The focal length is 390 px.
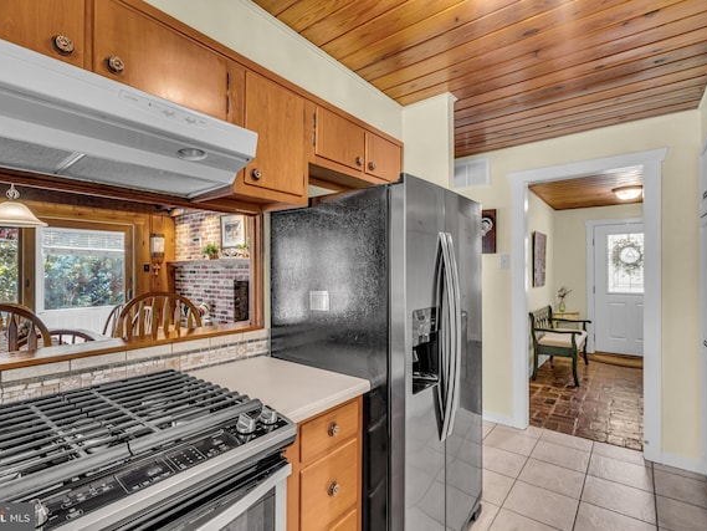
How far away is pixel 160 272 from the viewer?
182 inches

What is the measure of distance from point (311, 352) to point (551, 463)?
81.7 inches

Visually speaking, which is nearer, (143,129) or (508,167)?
(143,129)

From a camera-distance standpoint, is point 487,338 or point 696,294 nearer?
point 696,294

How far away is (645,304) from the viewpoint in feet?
9.16

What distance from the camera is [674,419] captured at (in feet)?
8.91

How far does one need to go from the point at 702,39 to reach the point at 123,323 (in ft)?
9.78

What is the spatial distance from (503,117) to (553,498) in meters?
2.47

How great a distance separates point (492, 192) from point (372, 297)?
243cm

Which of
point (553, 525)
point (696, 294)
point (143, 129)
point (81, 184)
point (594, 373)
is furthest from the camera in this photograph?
point (594, 373)

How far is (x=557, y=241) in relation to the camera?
651cm

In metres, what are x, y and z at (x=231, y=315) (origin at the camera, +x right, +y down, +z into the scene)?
(-1.39, 0.56, 4.37)

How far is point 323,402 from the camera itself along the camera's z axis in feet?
4.44

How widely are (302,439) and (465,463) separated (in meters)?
1.07

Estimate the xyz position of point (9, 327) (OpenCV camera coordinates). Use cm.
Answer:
(-136, 25, 150)

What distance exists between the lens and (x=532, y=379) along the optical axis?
4783mm

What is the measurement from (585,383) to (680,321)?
225 centimetres

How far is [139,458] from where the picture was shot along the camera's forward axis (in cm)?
88

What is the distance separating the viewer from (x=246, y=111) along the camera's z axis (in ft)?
4.88

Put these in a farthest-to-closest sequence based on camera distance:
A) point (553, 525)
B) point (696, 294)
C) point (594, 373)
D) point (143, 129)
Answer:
1. point (594, 373)
2. point (696, 294)
3. point (553, 525)
4. point (143, 129)

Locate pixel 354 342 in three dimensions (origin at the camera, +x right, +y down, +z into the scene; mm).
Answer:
(4, 326, 1636)

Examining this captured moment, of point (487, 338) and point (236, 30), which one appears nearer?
point (236, 30)

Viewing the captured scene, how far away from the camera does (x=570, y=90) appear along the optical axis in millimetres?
2346
